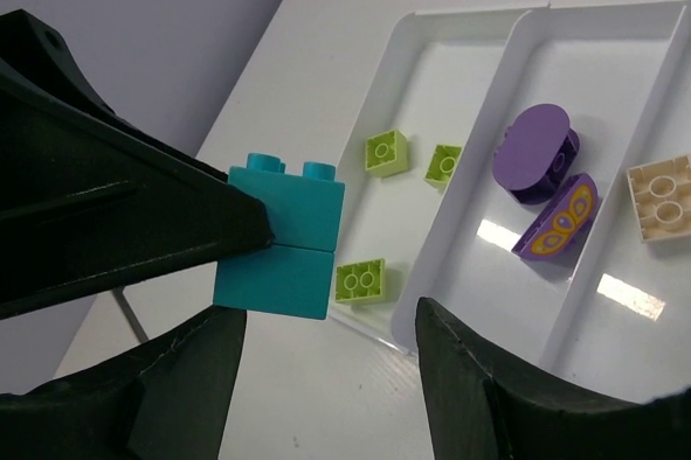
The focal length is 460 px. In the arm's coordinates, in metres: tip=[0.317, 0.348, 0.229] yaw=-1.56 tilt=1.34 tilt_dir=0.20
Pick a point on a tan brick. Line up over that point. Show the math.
Tan brick: pixel (667, 197)
Where the gripper would land: (328, 307)
Offset right in the image ≈ 0.097 m
Offset up in the image ≈ 0.088 m
Image right, in the arm's axes = (cos(yaw), sin(yaw)) = (cos(-1.56), sin(-1.56)) = (0.011, -1.000)
Image up, in the arm's axes = (-sin(yaw), cos(yaw)) = (1.000, 0.011)
Move = offset right * image right + offset up * image up = 0.097 * (0.011, -1.000) + 0.088 * (1.000, 0.011) = (0.089, -0.096) m
New position = tip + move = (0.317, 0.348) + (0.089, -0.096) = (0.406, 0.252) m
Length of the move = sqrt(0.089^2 + (-0.096)^2) = 0.131 m
Lined up already (within 0.02 m)? 0.131 >= 0.02, so no
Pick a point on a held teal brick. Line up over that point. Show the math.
Held teal brick: pixel (283, 252)
Where the gripper would land: (328, 307)
Offset right in the image ≈ 0.008 m (measured in the arm's xy plane; from this camera angle, the point appears left of the landing spot)
Offset up in the image ≈ 0.008 m
Image right, in the arm's axes = (cos(yaw), sin(yaw)) = (cos(-1.56), sin(-1.56)) = (0.011, -1.000)
Image up, in the arm's axes = (-sin(yaw), cos(yaw)) = (1.000, 0.011)
Move = offset right * image right + offset up * image up = 0.008 * (0.011, -1.000) + 0.008 * (1.000, 0.011) = (0.008, -0.008) m
New position = tip + move = (0.317, 0.348) + (0.008, -0.008) = (0.325, 0.340) m
Length of the move = sqrt(0.008^2 + (-0.008)^2) = 0.011 m
Lined up already (within 0.02 m)? 0.011 < 0.02, so yes
